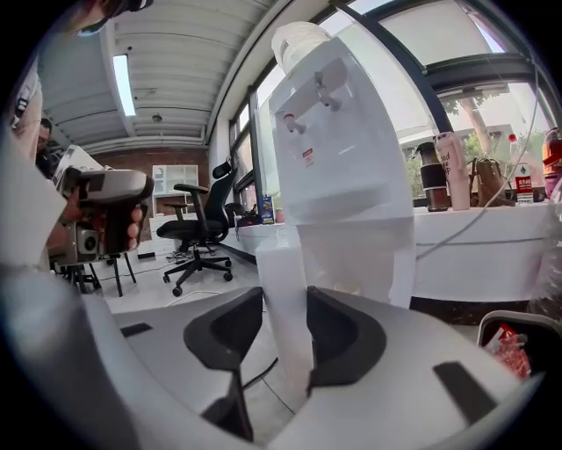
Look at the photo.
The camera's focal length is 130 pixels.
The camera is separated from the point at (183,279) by 2.6 feet.
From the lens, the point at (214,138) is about 7.3 feet away.
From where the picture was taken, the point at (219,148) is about 6.8 feet away.
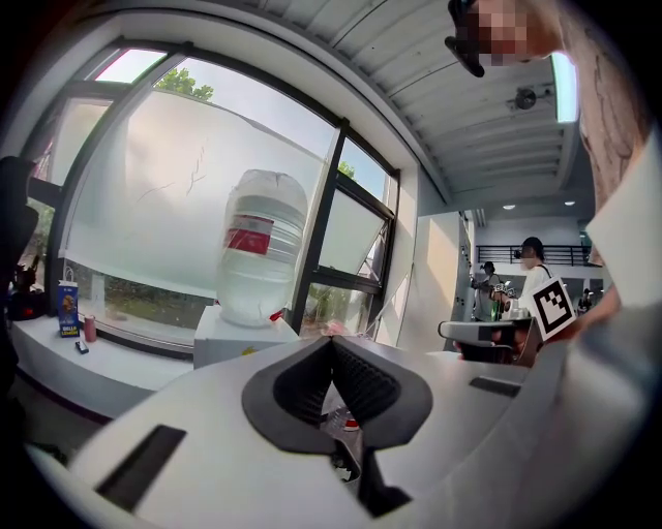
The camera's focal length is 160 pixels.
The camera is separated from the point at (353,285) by 4.3 feet.
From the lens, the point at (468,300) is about 4.6 feet away.
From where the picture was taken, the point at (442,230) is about 3.9 feet away.
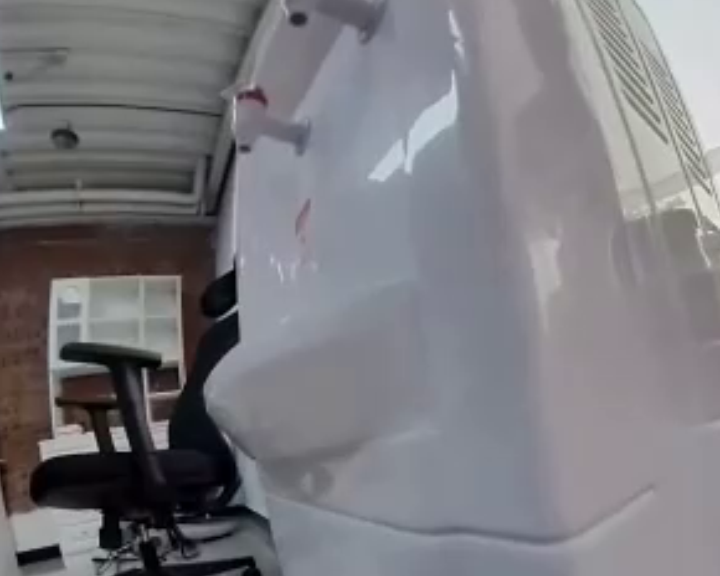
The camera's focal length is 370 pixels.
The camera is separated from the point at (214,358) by 4.2 feet.
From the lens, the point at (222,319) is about 4.9 feet away.
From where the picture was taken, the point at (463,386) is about 0.2 feet away.
